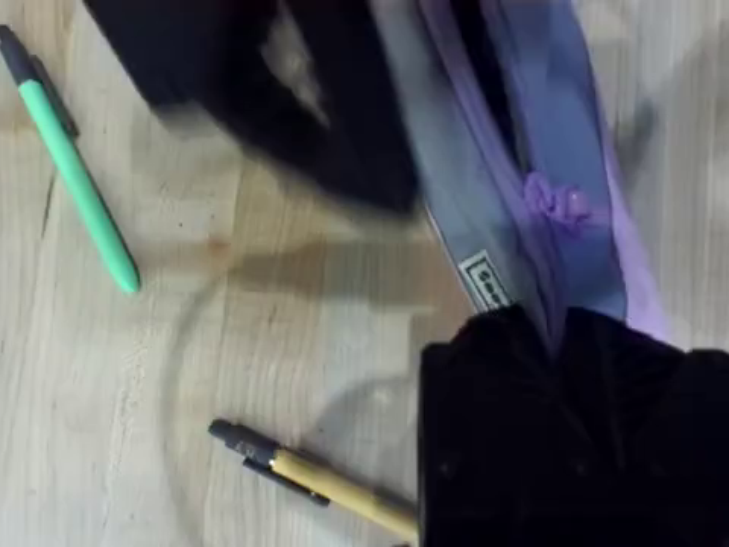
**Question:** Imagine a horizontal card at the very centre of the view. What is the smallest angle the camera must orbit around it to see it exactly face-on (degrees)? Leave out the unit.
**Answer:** 7

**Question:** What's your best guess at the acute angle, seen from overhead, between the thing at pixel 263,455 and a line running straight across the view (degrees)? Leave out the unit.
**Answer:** 27

